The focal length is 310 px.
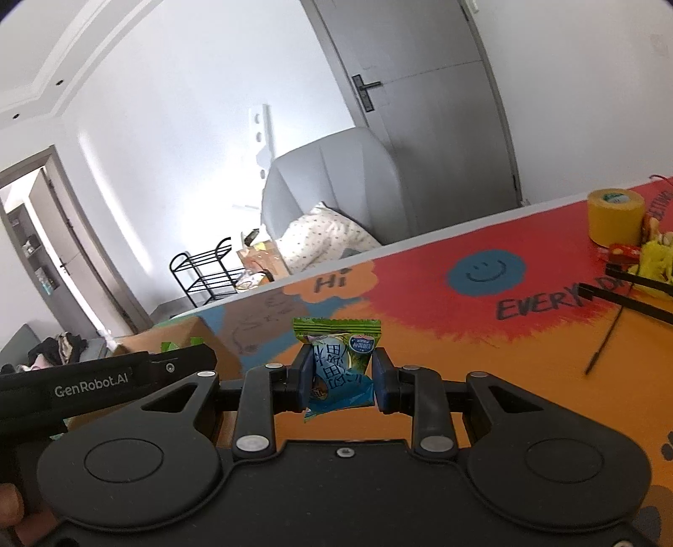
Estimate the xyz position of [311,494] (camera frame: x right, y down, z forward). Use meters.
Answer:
(-0.006, 0.036, 0.044)

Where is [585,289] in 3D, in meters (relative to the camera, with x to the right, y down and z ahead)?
(0.225, 0.010, 0.232)

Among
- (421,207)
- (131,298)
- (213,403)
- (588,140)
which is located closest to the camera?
(213,403)

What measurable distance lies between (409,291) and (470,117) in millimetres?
1649

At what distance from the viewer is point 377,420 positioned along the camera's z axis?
239mm

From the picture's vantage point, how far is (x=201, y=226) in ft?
7.140

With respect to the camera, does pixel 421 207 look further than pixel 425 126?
Yes

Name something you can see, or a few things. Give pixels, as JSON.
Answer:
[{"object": "box", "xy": [185, 337]}]

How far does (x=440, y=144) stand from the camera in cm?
167.7

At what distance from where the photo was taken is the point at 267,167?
1.809 metres

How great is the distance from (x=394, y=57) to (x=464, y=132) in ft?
1.959

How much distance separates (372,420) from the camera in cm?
24.1

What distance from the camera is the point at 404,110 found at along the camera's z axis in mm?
1605

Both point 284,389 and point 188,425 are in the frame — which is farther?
point 284,389

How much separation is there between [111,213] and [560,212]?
10.239 feet

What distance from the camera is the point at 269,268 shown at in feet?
6.221

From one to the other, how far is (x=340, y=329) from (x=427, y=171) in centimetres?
183.2

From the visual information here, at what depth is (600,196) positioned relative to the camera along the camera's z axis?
281 millimetres
